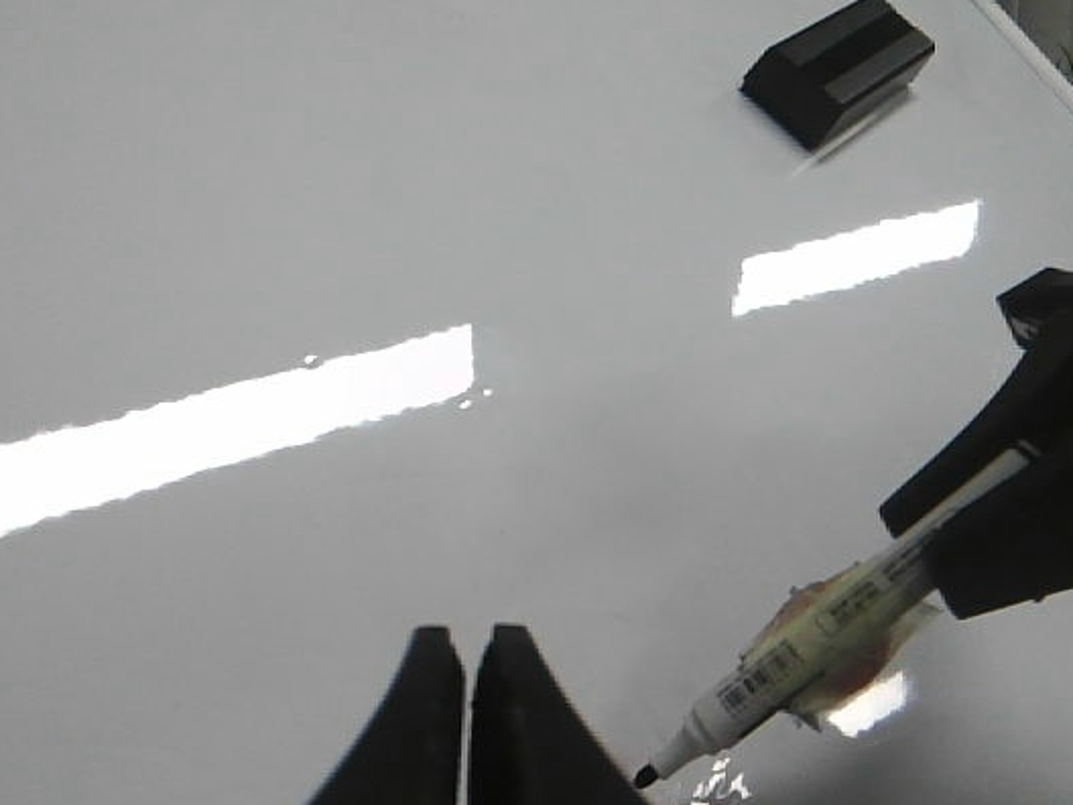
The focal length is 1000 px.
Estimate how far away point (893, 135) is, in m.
0.53
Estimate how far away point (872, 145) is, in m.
0.52
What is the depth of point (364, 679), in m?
0.28
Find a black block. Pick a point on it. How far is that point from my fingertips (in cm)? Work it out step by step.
Where the fingertips would meet: at (464, 697), depth ≈ 11.6 cm
Black block: at (838, 70), depth ≈ 49.9 cm
Forward = object depth - fingertip depth = 49.9 - 11.6 = 38.3 cm
Right of the fingertips ≈ 18.3 cm
Down from the fingertips ≈ -20.2 cm
Total distance = sqrt(forward^2 + right^2 + down^2) = sqrt(38.3^2 + 18.3^2 + (-20.2)^2) = 47.0 cm
